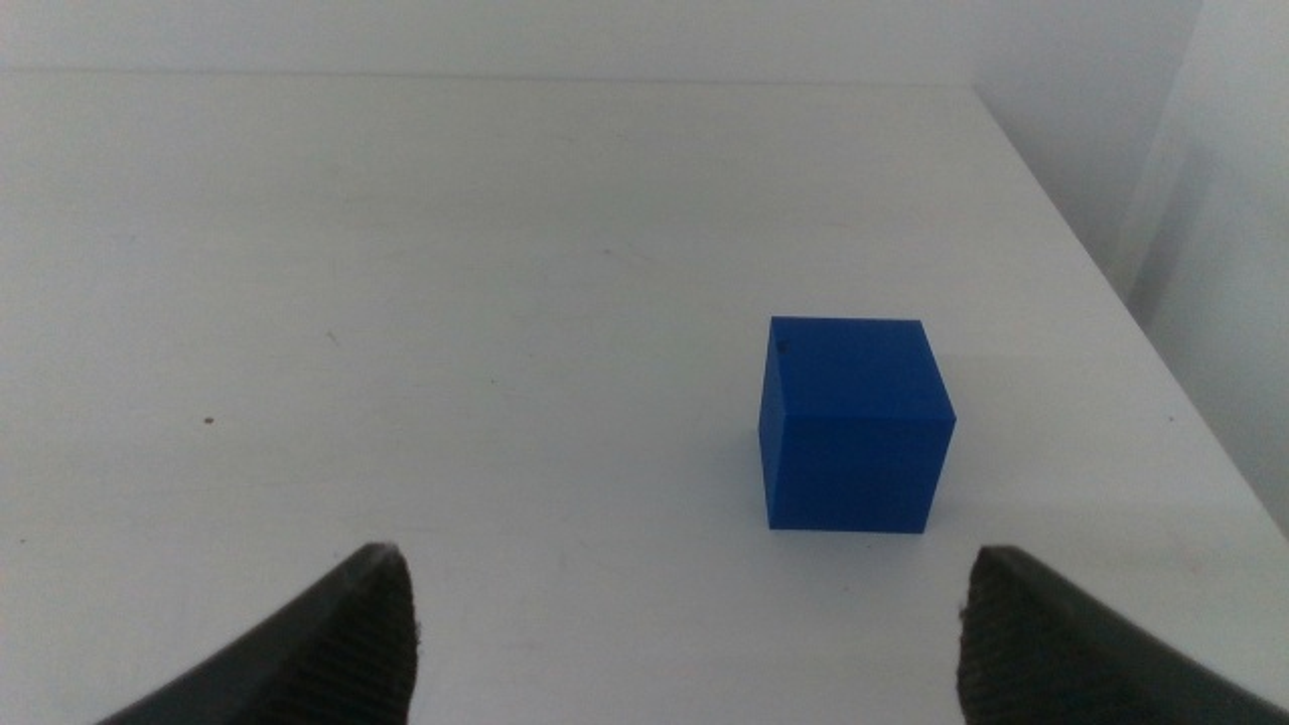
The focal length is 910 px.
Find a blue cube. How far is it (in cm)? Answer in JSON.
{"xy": [856, 421], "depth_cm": 27.2}
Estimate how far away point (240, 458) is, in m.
0.33
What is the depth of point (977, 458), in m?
0.34
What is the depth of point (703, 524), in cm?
30.8
